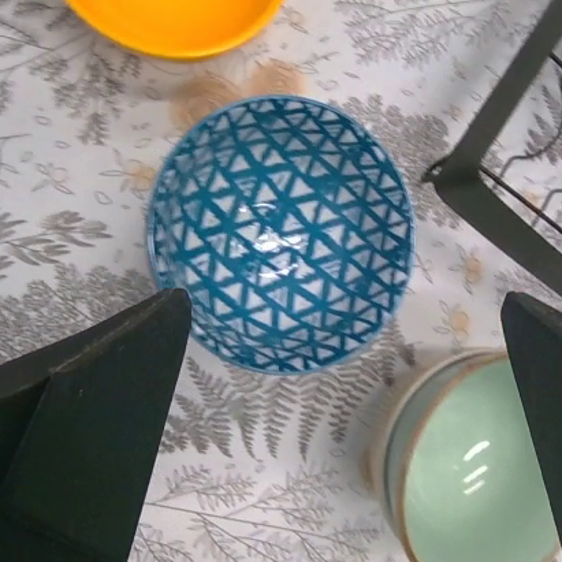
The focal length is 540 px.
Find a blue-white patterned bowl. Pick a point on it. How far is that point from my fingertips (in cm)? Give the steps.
Where the fingertips would meet: at (345, 303), depth ≈ 14.9 cm
Blue-white patterned bowl: at (281, 212), depth ≈ 27.1 cm
Ahead = object depth - fingertip depth = 27.1 - 14.9 = 12.2 cm
Right of the fingertips ≈ -3.4 cm
Down from the fingertips ≈ -3.1 cm
Total distance = sqrt(ahead^2 + right^2 + down^2) = sqrt(12.2^2 + (-3.4)^2 + (-3.1)^2) = 13.0 cm
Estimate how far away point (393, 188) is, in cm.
25.0
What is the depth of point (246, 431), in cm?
30.3
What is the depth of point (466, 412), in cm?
28.6
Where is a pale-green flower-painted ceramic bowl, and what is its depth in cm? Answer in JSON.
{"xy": [468, 499], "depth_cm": 29.1}
